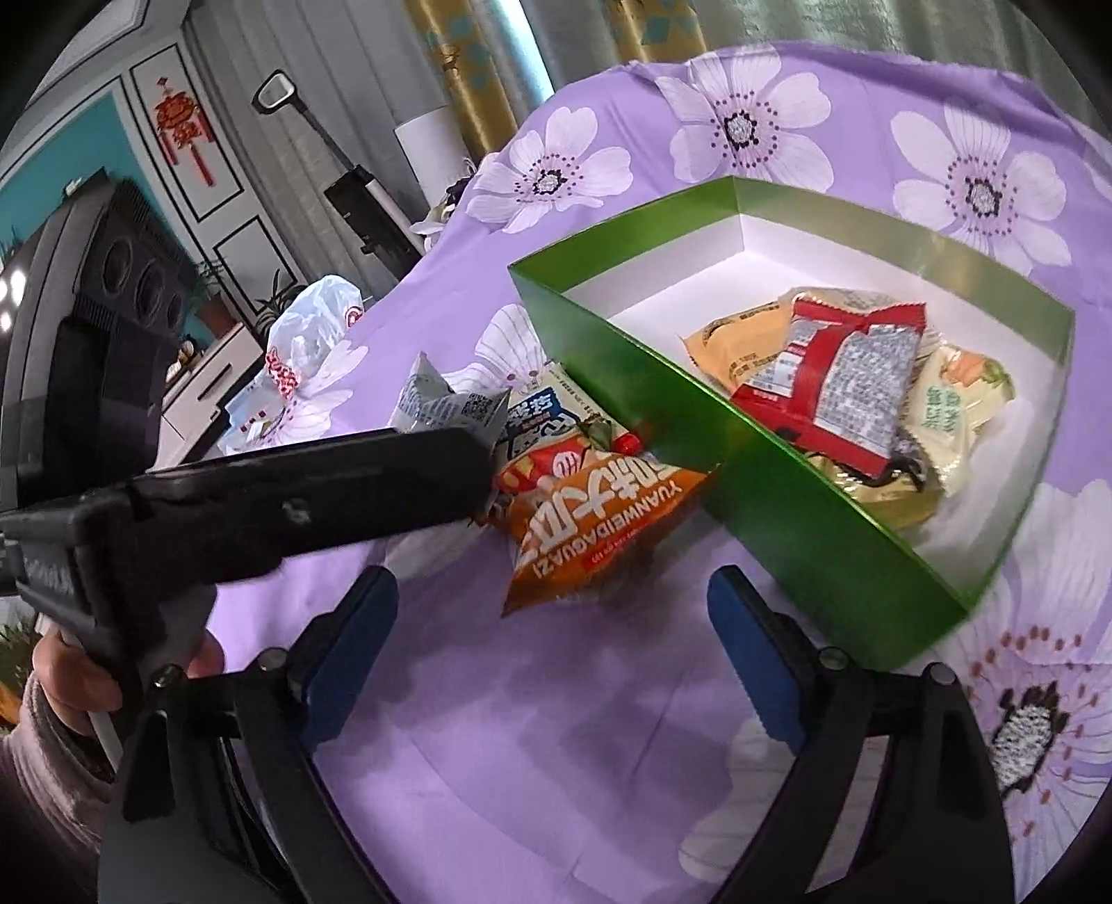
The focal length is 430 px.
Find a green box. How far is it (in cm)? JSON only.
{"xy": [650, 271], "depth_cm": 28.2}
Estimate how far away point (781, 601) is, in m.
0.133
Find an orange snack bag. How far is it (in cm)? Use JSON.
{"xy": [573, 528], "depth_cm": 13.0}
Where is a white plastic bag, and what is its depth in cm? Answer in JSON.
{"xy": [318, 318], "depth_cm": 68.7}
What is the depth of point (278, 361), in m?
0.677
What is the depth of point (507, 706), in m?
0.138
